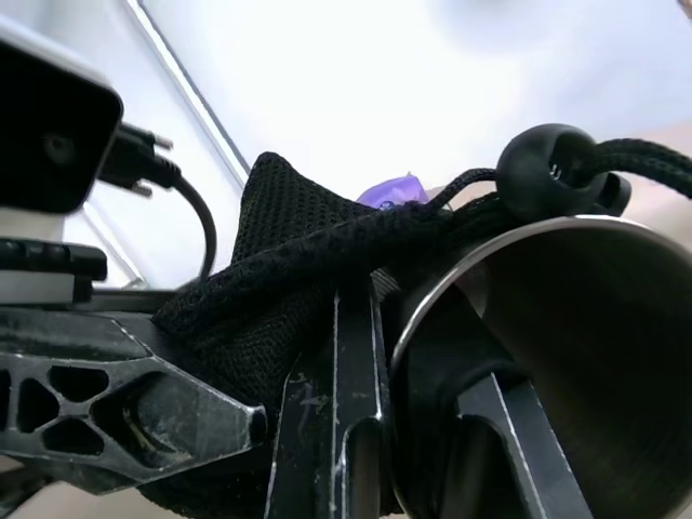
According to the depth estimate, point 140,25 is 85.2 cm from the camera.
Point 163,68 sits 86.8 cm from the camera.
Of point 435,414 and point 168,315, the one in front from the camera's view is point 435,414.
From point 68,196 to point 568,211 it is 11.6 cm.
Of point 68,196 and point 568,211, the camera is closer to point 568,211.
